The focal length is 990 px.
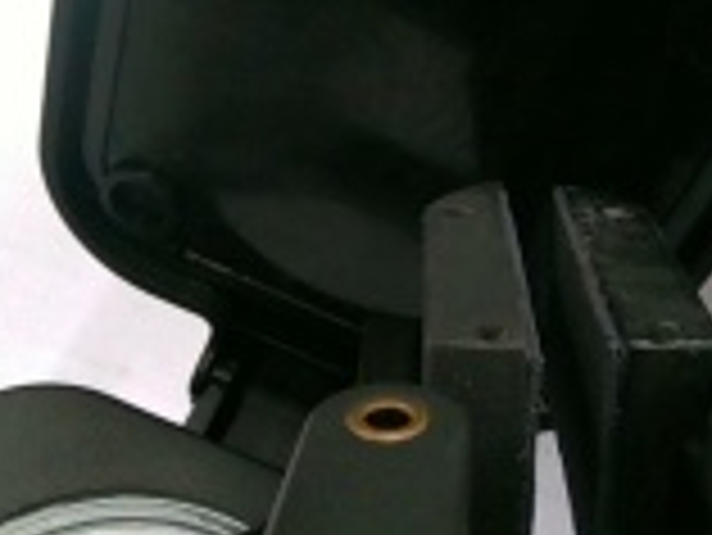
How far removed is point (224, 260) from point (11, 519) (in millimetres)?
39

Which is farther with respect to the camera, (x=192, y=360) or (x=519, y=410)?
(x=192, y=360)

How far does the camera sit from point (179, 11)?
4.18 inches

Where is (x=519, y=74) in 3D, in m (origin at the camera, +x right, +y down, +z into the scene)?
(0.018, -0.021, 0.104)

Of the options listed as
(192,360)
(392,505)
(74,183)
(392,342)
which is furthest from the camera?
(192,360)

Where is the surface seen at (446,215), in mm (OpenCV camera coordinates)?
(9, -5, 97)

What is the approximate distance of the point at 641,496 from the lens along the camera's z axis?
3.15 inches

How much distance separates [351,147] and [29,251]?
5.51 inches

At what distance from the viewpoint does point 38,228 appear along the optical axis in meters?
0.23

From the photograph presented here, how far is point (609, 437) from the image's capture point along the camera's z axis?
0.08 m

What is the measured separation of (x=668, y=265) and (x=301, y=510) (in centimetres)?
4.1

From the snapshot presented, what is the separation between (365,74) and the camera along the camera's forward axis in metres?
0.11

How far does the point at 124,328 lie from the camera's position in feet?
0.74

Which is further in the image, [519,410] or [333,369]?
[333,369]

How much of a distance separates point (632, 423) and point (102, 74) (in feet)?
0.23

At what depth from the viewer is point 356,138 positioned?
11.1 centimetres

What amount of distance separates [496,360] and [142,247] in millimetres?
61

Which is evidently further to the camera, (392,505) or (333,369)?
(333,369)

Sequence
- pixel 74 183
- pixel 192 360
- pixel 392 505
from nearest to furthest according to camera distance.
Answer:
pixel 392 505, pixel 74 183, pixel 192 360

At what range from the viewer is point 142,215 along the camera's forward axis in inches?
4.82

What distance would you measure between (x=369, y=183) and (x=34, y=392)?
0.05 m

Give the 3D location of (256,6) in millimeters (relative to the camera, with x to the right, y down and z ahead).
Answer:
(-10, -27, 104)

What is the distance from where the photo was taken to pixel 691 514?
0.258 ft
